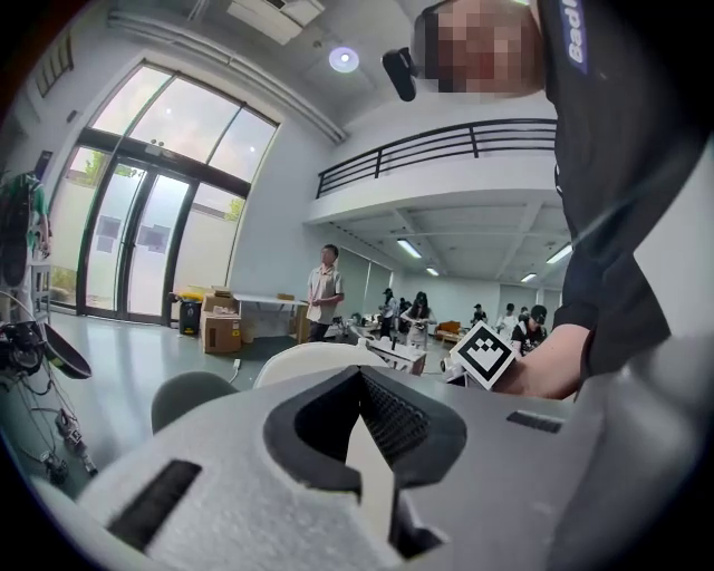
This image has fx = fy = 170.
How much distance separates the camera from point 276,228? Round it. Around 10 feet.
what depth is point 304,193 at
Round it. Around 11 feet.
What's farther from the viewpoint: point 214,316 or point 262,328? Point 262,328.
